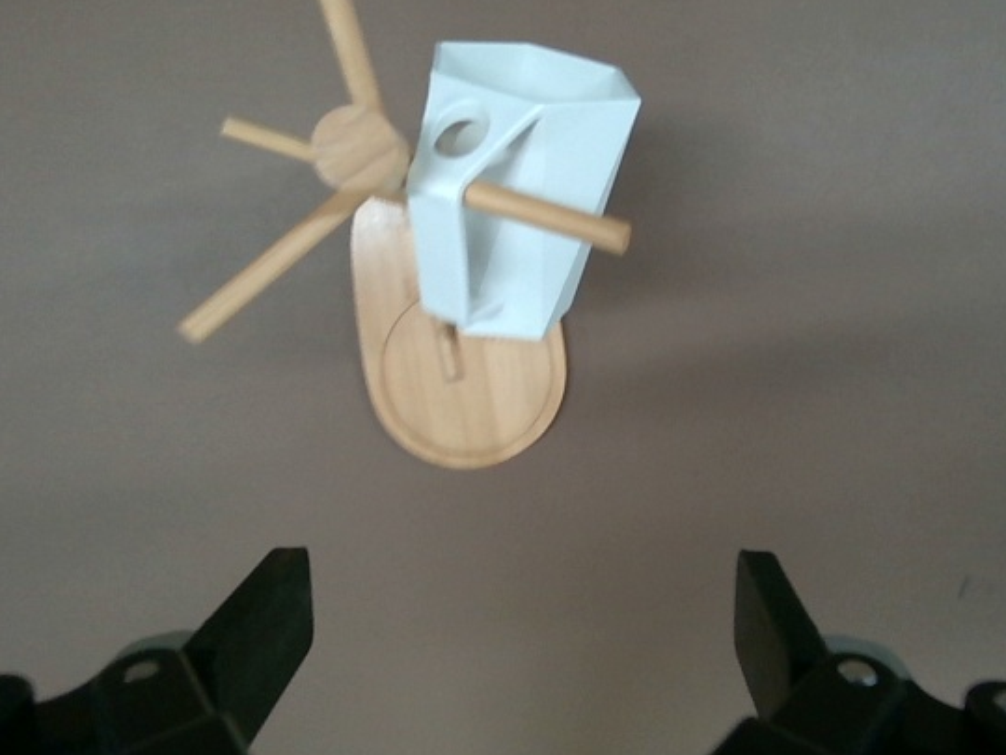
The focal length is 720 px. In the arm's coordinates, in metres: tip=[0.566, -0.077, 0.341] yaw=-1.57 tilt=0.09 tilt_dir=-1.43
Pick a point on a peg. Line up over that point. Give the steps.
Peg: at (559, 217)
Going straight down, the gripper lands at: (511, 374)
Gap right in the picture: about 0.015 m
Gap up in the picture: about 0.090 m
Picture right, in the arm's axes = (cos(yaw), sin(yaw)) = (cos(-1.57), sin(-1.57)) = (0.001, -1.000)
Picture up, in the arm's axes = (-sin(yaw), cos(yaw)) = (1.000, 0.001)
Move = gap right * picture right + gap up * picture up = 0.015 * (0.001, -1.000) + 0.090 * (1.000, 0.001) = (0.090, -0.015) m
Target = tip + move = (0.566, -0.077) + (0.090, -0.015) = (0.656, -0.092) m
Distance to move = sqrt(0.090^2 + (-0.015)^2) = 0.091 m
Lined up already (within 0.02 m)? 0.091 >= 0.02, so no
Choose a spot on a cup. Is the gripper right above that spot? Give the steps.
Cup: at (533, 116)
Going straight down, the gripper lands at: (511, 374)
Gap right in the picture: about 0.009 m
Gap up in the picture: about 0.125 m
Picture right, in the arm's axes = (cos(yaw), sin(yaw)) = (cos(-1.57), sin(-1.57)) = (0.001, -1.000)
Picture up, in the arm's axes = (-sin(yaw), cos(yaw)) = (1.000, 0.001)
Move = gap right * picture right + gap up * picture up = 0.009 * (0.001, -1.000) + 0.125 * (1.000, 0.001) = (0.125, -0.009) m
Target = tip + move = (0.566, -0.077) + (0.125, -0.009) = (0.691, -0.086) m
Distance to move = sqrt(0.125^2 + (-0.009)^2) = 0.125 m
Lined up (within 0.02 m)? 0.125 >= 0.02, so no
